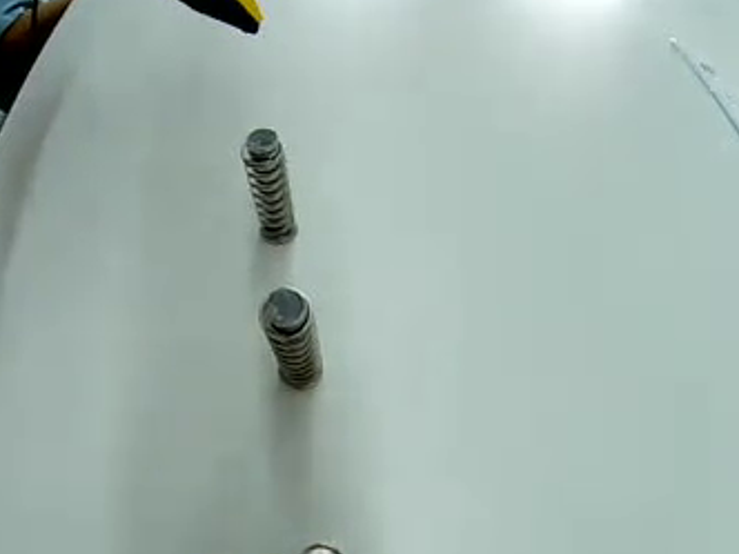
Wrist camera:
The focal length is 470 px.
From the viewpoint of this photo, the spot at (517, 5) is thirty-four centimetres away.
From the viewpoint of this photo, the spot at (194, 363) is eighteen centimetres away.
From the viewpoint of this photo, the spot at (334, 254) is twenty-one centimetres away.
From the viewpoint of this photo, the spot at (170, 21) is thirty centimetres away.
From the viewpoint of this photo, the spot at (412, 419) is seventeen centimetres away.
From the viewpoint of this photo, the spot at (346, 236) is twenty-one centimetres away.
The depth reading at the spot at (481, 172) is twenty-four centimetres.
